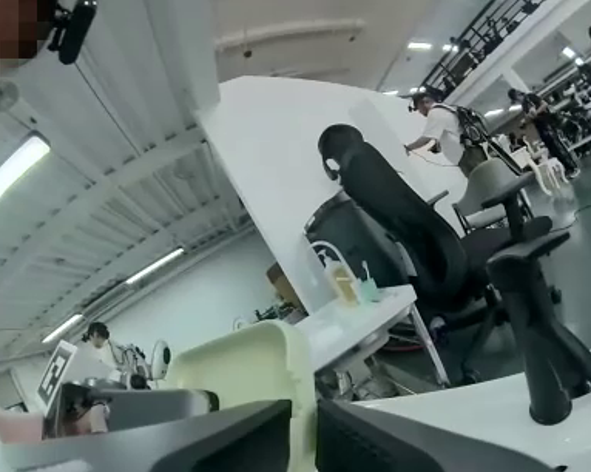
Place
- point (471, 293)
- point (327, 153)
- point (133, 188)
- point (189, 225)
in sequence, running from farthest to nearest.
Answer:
point (189, 225) > point (133, 188) > point (327, 153) > point (471, 293)

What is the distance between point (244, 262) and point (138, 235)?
2166 millimetres

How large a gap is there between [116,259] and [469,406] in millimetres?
4499

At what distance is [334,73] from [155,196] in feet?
20.388

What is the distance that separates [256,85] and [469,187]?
283.4 centimetres

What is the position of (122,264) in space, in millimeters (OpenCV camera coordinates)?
(-2883, 363, 3377)

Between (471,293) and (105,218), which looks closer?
(471,293)

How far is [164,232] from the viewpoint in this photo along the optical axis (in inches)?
140.24

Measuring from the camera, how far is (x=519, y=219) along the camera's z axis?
1.862ft

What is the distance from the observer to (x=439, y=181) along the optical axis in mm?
2339

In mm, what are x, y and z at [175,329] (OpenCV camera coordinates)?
(-2461, 1790, 4123)

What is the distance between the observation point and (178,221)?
3.699 m

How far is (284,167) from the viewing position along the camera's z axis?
6.226ft

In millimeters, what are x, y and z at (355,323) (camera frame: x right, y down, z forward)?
(204, 290, 724)

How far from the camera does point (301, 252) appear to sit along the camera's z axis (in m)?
1.651

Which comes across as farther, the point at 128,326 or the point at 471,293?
the point at 128,326

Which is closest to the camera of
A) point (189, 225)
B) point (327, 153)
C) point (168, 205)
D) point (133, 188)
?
point (327, 153)

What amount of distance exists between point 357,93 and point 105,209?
367.1 cm

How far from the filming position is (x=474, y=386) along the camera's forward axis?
8.29 inches

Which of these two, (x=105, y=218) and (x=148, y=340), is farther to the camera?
(x=148, y=340)

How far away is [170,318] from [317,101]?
4569mm

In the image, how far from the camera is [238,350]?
12.1 cm

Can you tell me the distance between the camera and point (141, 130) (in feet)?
6.144
